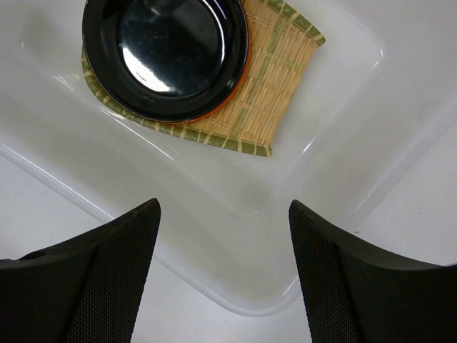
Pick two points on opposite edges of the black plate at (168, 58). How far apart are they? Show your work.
True size ~ 14.9 cm
Edge pixels: (88, 61), (246, 61)
Apparent size = 246 - 88 = 158 px
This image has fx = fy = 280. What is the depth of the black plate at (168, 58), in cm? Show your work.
Depth = focal length * true size / apparent size = 280 * 14.9 / 158 = 26.4 cm
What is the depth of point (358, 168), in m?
0.231
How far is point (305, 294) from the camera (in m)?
0.114
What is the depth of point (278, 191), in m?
0.332
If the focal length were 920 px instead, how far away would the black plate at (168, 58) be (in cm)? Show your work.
Depth = focal length * true size / apparent size = 920 * 14.9 / 158 = 86.8 cm
